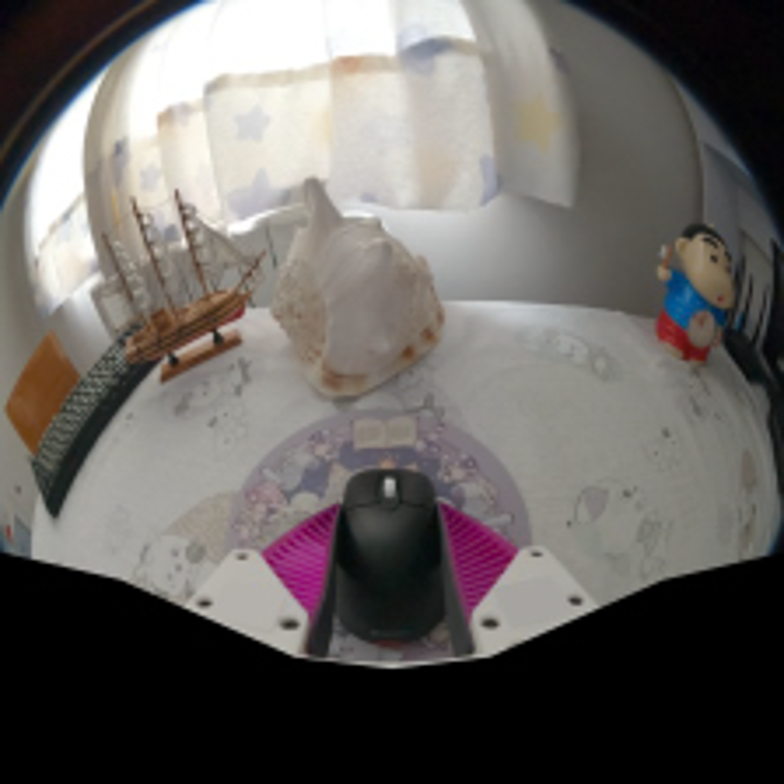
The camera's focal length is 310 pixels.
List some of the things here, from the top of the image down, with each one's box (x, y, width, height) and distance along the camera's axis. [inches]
- large white seashell: [273, 178, 171, 218], 9.8 in
- wooden model sailing ship: [105, 192, 161, 190], 11.3 in
- round purple mouse pad: [228, 410, 304, 140], 9.1 in

